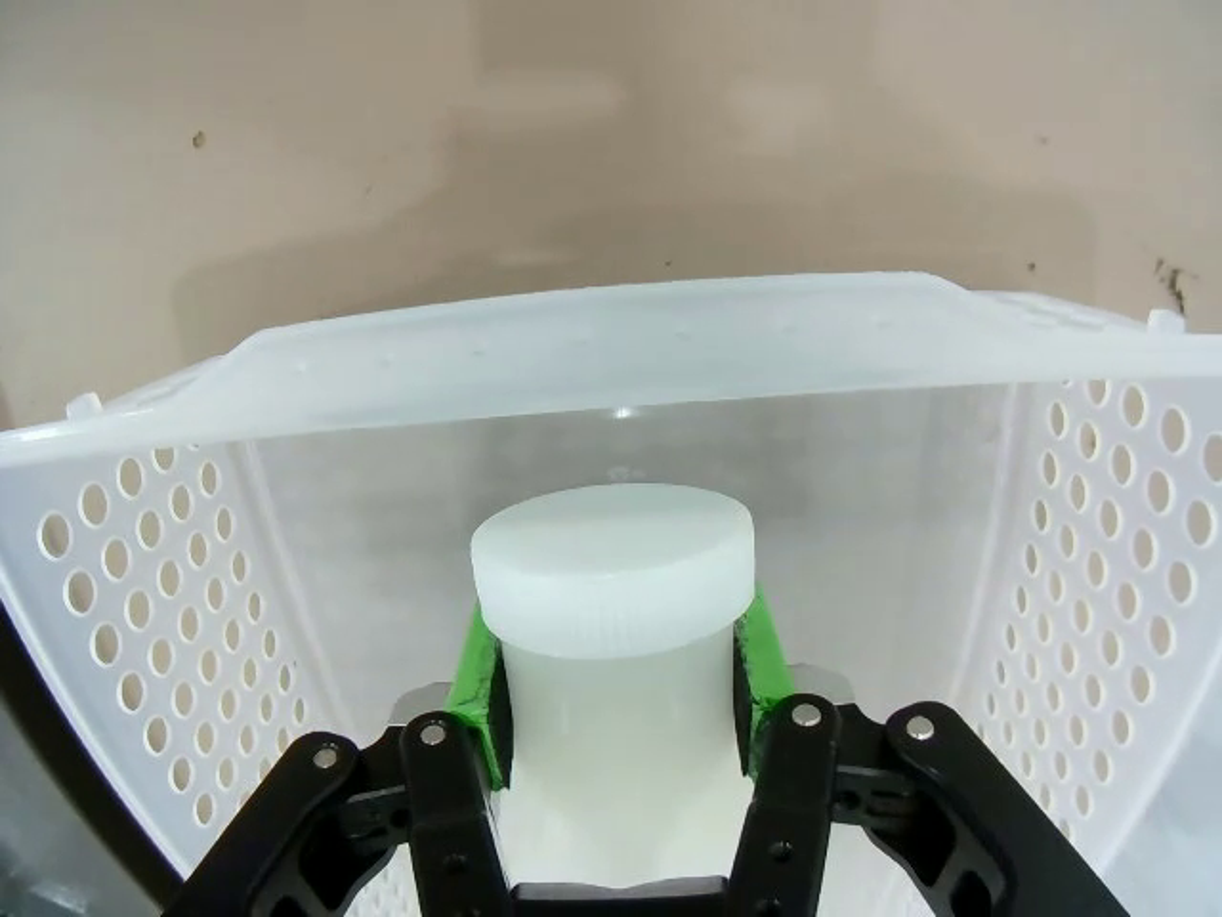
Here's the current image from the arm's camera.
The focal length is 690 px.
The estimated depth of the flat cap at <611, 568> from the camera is 12 cm.
